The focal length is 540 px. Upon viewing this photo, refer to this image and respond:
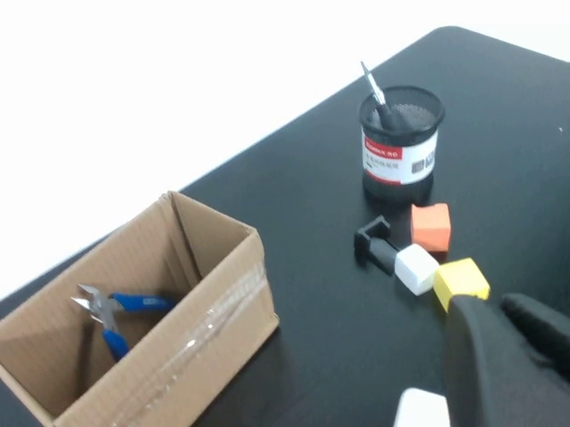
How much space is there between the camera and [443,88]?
75.0cm

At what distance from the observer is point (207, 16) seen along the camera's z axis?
645mm

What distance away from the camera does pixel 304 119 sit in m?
0.766

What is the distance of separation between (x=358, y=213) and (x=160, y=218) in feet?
0.773

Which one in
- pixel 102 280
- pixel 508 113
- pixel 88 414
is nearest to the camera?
pixel 88 414

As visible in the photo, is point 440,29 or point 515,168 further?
point 440,29

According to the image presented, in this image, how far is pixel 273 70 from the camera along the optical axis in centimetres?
74.2

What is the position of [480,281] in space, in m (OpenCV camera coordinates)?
(0.179, 0.055, 0.488)

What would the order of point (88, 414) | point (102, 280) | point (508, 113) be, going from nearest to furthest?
point (88, 414) → point (102, 280) → point (508, 113)

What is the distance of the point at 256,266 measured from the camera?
44.4 cm

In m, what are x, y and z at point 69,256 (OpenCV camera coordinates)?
(-0.259, 0.044, 0.661)

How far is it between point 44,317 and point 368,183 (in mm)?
371

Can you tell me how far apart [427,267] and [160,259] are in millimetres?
253

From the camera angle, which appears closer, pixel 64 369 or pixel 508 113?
pixel 64 369

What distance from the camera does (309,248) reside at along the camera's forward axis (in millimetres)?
590

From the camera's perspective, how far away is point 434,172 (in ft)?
2.087

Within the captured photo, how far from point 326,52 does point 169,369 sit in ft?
1.811

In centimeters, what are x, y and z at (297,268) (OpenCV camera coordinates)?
(1.7, 5.1, 57.4)

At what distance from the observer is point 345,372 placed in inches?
18.78

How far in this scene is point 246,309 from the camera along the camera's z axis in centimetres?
45.5

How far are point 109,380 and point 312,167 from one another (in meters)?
0.408

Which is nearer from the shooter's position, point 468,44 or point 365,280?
point 365,280

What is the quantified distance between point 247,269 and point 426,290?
190 millimetres
